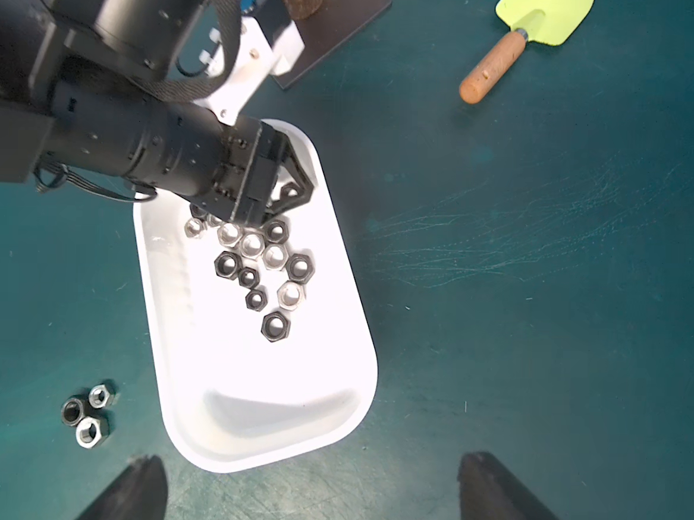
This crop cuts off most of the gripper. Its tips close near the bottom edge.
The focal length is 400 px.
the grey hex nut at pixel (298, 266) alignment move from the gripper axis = left: 0.2 in, down: 3.1 in
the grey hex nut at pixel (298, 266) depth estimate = 14.7 in
